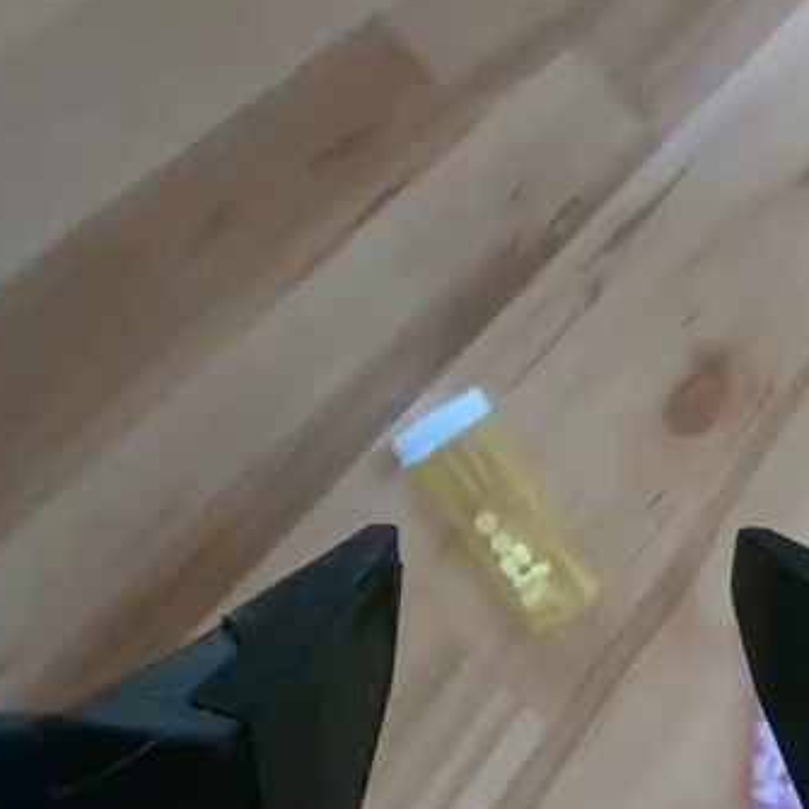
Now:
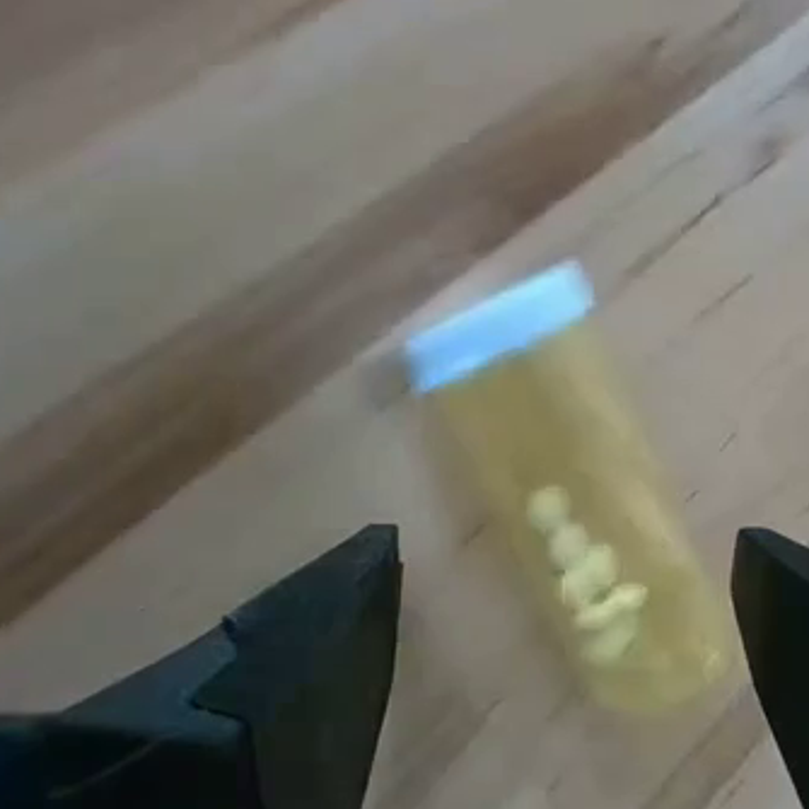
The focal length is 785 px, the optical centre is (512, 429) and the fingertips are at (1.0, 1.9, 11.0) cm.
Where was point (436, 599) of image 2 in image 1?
[426, 583]
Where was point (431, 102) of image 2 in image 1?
[385, 303]
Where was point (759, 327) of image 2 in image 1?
[603, 397]
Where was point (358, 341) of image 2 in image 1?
[362, 447]
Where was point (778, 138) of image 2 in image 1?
[600, 281]
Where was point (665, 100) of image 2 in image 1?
[526, 271]
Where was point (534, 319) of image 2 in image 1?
[461, 420]
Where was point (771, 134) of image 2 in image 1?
[595, 279]
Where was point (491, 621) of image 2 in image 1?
[462, 593]
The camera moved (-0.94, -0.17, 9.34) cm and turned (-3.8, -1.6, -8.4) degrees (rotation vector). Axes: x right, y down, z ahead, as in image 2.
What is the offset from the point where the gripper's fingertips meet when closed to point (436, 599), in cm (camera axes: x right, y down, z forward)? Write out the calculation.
Match in image 1: (426, 583)
Lens distortion: small
Corrected for the turn = (426, 583) rotated by (3.8, 1.6, 8.4) degrees = (431, 517)
Parallax in y = 517 - 599 = -82 px
Pixels from centre = 517 - 429 = 88 px
Depth = (focal length × move down - pixels from centre × move ahead) / parallax = (785 × (-0.17) - 88 × 9.34) / (-82) = (-133.45 - 821.92) / (-82) = -955.37 / (-82) = 11.7 cm
Right of the camera = (x - centre x) × depth / focal length = (436 - 512) × 11.7 / 785 = -1.1 cm
Down from the camera = (y - centre y) × depth / focal length = (599 - 429) × 11.7 / 785 = 2.5 cm
Offset = (right, down, depth) - fingertips = (-1.1, 2.5, 11.7) - (1.0, 1.9, 11.0) = (-2.1, 0.6, 0.7) cm
Is that point where the fingertips would close? maybe
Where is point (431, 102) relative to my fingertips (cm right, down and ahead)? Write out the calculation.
Match in image 1: (385, 303)
Lens distortion: small
Corrected for the turn = (385, 303) rotated by (3.8, 1.6, 8.4) degrees = (430, 234)
Parallax in y = 234 - 102 = 132 px
Pixels from centre = 234 - 429 = -195 px
Depth = (focal length × move down - pixels from centre × move ahead) / parallax = (785 × (-0.17) - (-195) × 9.34) / 132 = (-133.45 - (-1821.3)) / 132 = 1687.85 / 132 = 12.8 cm
Right of the camera = (x - centre x) × depth / focal length = (431 - 512) × 12.8 / 785 = -1.3 cm
Down from the camera = (y - centre y) × depth / focal length = (102 - 429) × 12.8 / 785 = -5.3 cm
Offset = (right, down, depth) - fingertips = (-1.3, -5.3, 12.8) - (1.0, 1.9, 11.0) = (-2.3, -7.2, 1.8) cm
Is that point where the fingertips would close? no
